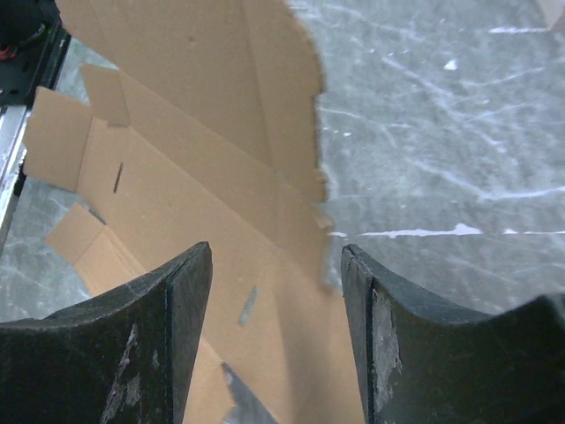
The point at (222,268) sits 0.223 metres from the camera.
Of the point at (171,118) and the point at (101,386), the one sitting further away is the point at (171,118).
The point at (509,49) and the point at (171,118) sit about 0.350 metres from each other.
